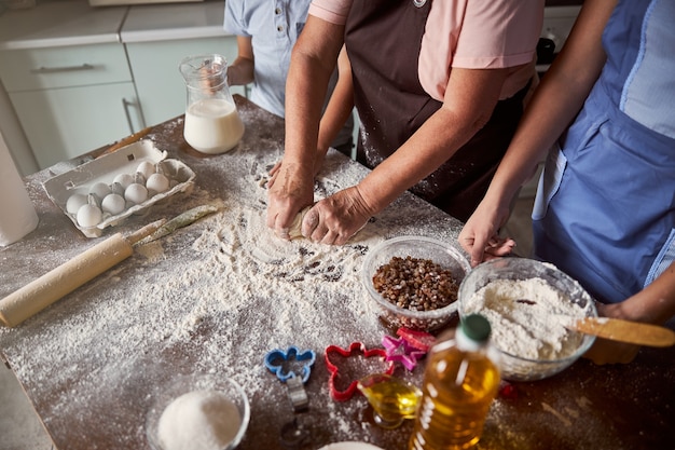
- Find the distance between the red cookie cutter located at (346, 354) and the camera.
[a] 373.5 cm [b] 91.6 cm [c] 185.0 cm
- b
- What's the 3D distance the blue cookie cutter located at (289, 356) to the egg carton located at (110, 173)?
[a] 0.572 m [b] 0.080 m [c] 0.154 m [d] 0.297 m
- a
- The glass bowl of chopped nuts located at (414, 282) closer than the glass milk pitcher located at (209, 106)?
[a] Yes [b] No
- a
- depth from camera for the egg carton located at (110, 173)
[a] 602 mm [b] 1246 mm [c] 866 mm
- b
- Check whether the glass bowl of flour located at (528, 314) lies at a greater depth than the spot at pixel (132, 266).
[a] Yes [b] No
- b
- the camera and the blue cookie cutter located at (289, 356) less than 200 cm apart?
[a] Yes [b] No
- a
